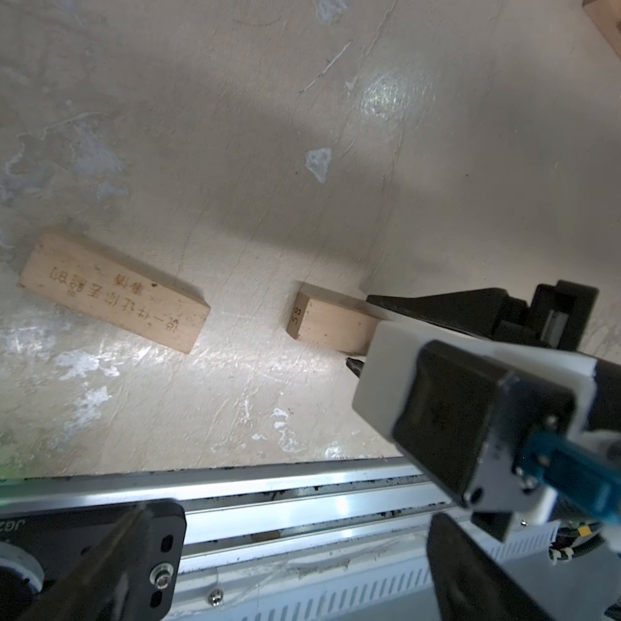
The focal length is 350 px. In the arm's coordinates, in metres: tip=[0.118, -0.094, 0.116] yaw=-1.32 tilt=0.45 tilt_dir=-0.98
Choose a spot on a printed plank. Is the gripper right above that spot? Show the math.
Printed plank: pixel (112, 298)
Going straight down, the gripper lands at: (201, 338)
Error right in the image ≈ -0.039 m
Error up in the image ≈ 0.030 m
Image right, in the arm's axes = (cos(yaw), sin(yaw)) = (cos(-1.32), sin(-1.32)) = (0.248, -0.969)
Image up, in the arm's axes = (-sin(yaw), cos(yaw)) = (0.969, 0.248)
Move = error right * image right + error up * image up = -0.039 * (0.248, -0.969) + 0.030 * (0.969, 0.248) = (0.019, 0.045) m
Goal = tip + move = (0.118, -0.094) + (0.019, 0.045) = (0.137, -0.049) m
Length of the move = sqrt(0.019^2 + 0.045^2) = 0.049 m
Lined up (within 0.02 m)? 0.049 >= 0.02, so no
